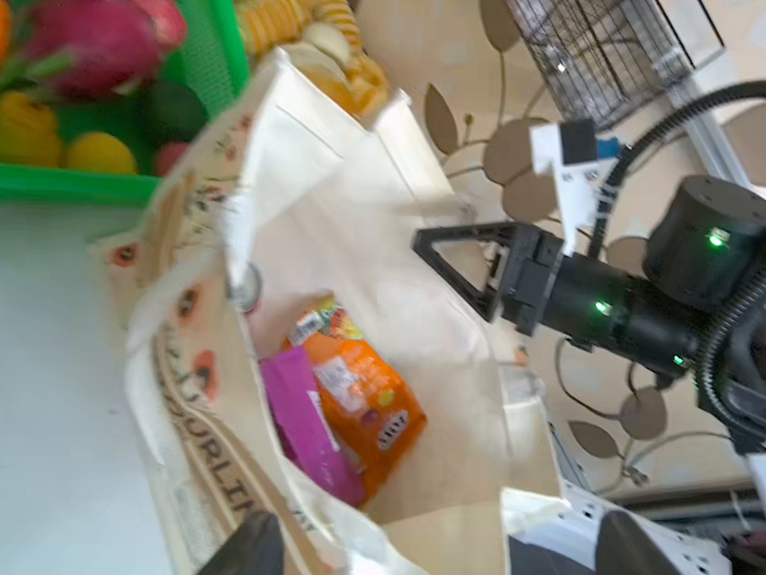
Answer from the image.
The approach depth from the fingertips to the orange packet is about 24.0 cm.
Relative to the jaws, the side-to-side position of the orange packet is 5.7 cm to the left.
